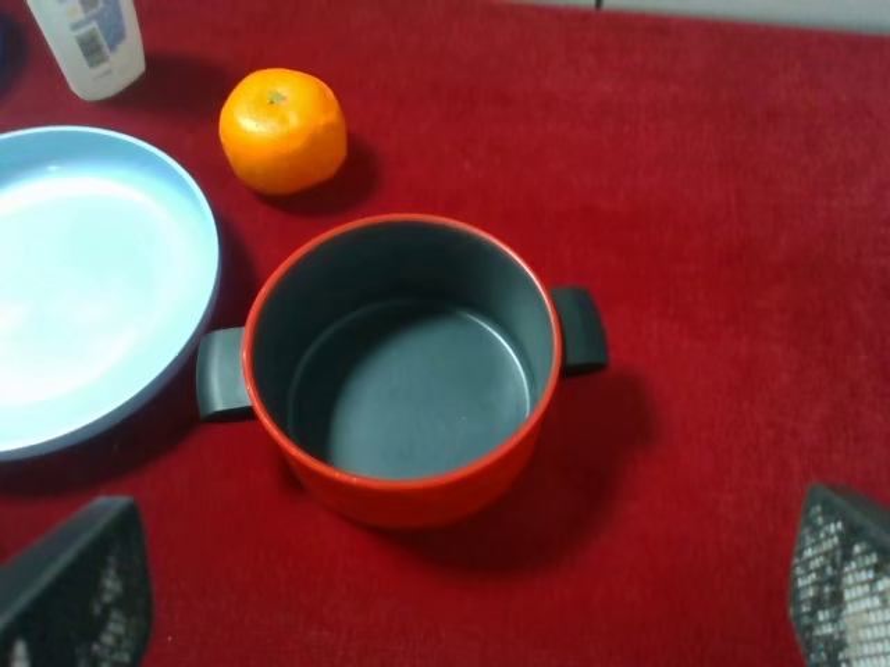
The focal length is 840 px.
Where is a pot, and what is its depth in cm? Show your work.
Pixel: (405, 505)
Edge pixels: (280, 266), (529, 458)
Size in the image = √((529 − 280)² + (458 − 266)²) = 314 px
True size ≈ 14.9 cm
Depth = focal length × true size / size in the image = 840 × 14.9 / 314 = 39.9 cm
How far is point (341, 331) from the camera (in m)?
0.46
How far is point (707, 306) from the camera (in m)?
0.47
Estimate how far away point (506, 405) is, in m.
0.44
